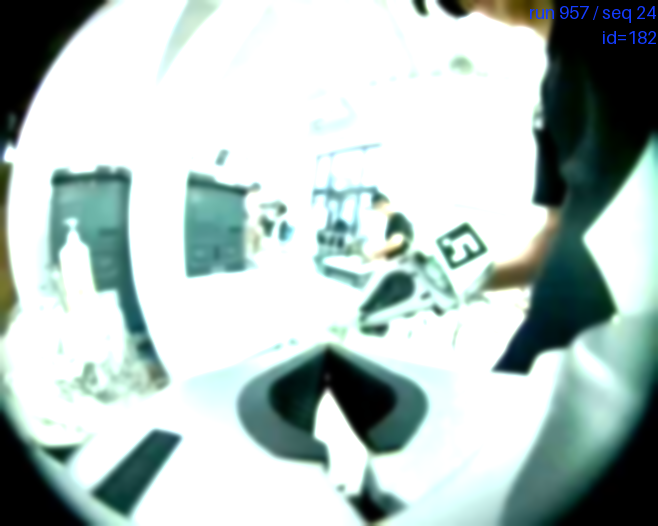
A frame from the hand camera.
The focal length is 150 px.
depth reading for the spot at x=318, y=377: 9 centimeters
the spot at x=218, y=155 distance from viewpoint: 410 centimeters
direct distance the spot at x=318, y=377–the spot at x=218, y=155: 675 centimeters
